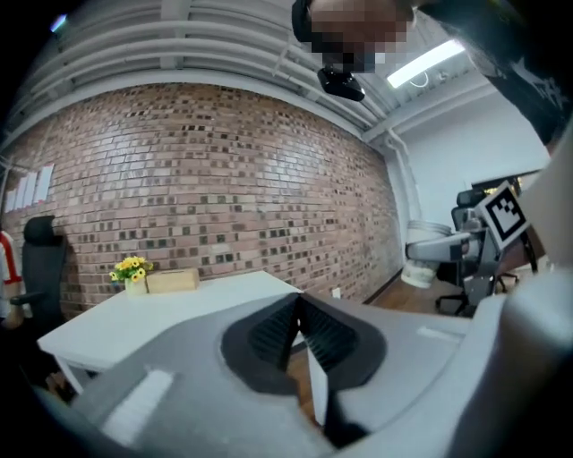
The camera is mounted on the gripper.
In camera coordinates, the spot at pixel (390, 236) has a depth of 1624 mm.
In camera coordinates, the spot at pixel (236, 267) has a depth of 684 mm.
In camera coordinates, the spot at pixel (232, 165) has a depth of 725 mm.
